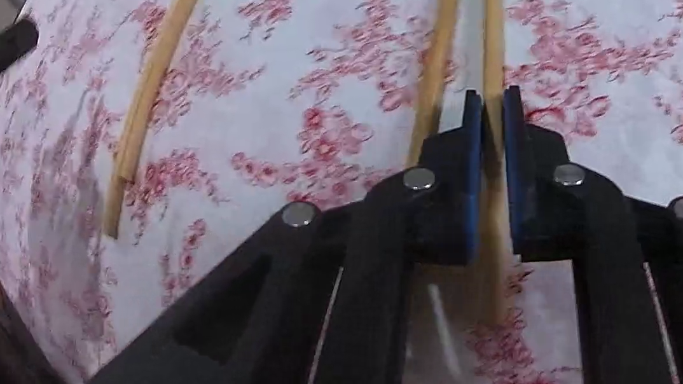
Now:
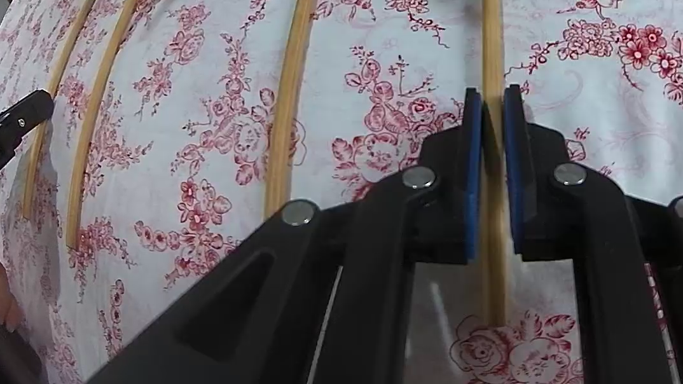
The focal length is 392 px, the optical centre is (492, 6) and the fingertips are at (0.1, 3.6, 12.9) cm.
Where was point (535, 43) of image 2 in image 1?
out of view
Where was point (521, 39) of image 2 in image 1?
out of view
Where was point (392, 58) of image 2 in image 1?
out of view
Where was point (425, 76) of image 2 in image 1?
[588, 15]
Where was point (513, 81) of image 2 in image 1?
[665, 27]
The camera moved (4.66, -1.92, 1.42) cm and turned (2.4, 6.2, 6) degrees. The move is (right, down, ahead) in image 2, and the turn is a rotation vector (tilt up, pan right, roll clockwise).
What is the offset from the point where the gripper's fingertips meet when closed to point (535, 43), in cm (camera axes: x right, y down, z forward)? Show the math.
Match in image 1: out of view, so can't triangulate
Estimated depth ≈ 14.9 cm
Right of the camera = (x - centre x) * depth / focal length = (535 - 492) * 14.9 / 392 = 1.6 cm
Down from the camera = (y - centre y) * depth / focal length = (43 - 6) * 14.9 / 392 = 1.4 cm
From the fingertips = (right, down, depth) - fingertips = (1.6, 1.4, 14.9) - (0.1, 3.6, 12.9) = (1.5, -2.2, 2.0) cm
Would the fingertips close on that exact spot? no
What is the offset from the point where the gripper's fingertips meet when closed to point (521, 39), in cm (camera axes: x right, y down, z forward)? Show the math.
Match in image 1: out of view, so can't triangulate
Estimated depth ≈ 15.0 cm
Right of the camera = (x - centre x) * depth / focal length = (521 - 492) * 15.0 / 392 = 1.1 cm
Down from the camera = (y - centre y) * depth / focal length = (39 - 6) * 15.0 / 392 = 1.3 cm
From the fingertips = (right, down, depth) - fingertips = (1.1, 1.3, 15.0) - (0.1, 3.6, 12.9) = (1.0, -2.3, 2.1) cm
Would the fingertips close on that exact spot? no
